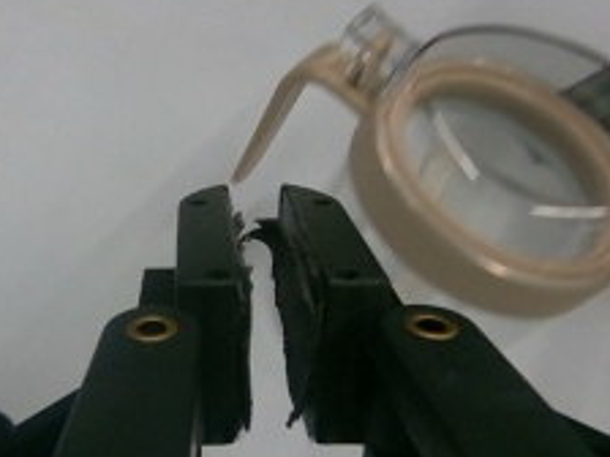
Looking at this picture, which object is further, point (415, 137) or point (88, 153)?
point (88, 153)

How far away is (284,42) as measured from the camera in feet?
1.095

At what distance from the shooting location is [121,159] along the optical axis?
24.6 centimetres

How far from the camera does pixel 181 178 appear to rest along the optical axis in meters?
0.252

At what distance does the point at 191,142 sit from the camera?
0.266 meters

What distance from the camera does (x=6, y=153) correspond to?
22.7 cm

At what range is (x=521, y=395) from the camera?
0.066 meters

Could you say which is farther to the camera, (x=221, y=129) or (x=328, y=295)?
(x=221, y=129)

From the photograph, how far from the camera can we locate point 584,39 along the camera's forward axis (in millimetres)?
440

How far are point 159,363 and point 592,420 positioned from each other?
9.30 inches

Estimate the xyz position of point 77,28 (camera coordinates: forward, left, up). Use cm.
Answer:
(28.4, 11.4, 10.0)

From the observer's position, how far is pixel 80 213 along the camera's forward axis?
224mm

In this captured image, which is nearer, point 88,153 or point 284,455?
point 284,455

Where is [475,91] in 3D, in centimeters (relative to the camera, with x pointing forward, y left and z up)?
(18.8, -5.0, 4.1)

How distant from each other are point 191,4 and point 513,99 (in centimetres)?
20.3

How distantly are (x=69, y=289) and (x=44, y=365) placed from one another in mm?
30

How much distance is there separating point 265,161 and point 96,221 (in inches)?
3.38
